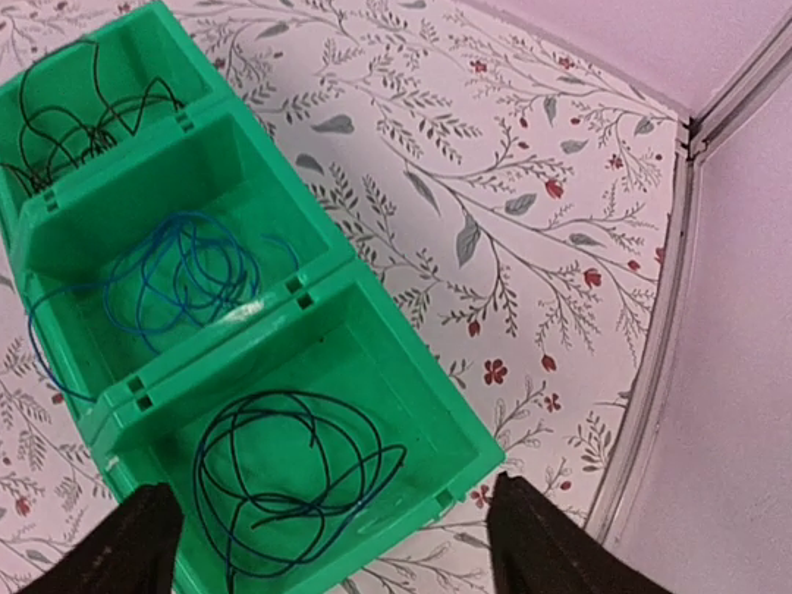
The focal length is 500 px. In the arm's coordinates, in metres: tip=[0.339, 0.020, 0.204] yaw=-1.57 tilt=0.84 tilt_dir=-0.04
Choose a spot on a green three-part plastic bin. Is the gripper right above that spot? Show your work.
Green three-part plastic bin: pixel (333, 297)
Where the gripper would land: (318, 472)
Offset right in the image ≈ 0.008 m
Offset up in the image ≈ 0.085 m
Image right, in the arm's axes = (cos(yaw), sin(yaw)) = (cos(-1.57), sin(-1.57)) = (0.001, -1.000)
Image up, in the arm's axes = (-sin(yaw), cos(yaw)) = (1.000, 0.001)
Move = offset right × image right + offset up × image up = 0.008 × (0.001, -1.000) + 0.085 × (1.000, 0.001) = (0.085, -0.008) m
New position = tip + move = (0.339, 0.020) + (0.085, -0.008) = (0.424, 0.012) m
Length of the move = √(0.085² + (-0.008)²) = 0.085 m
Lined up (within 0.02 m)? 0.085 ≥ 0.02, so no
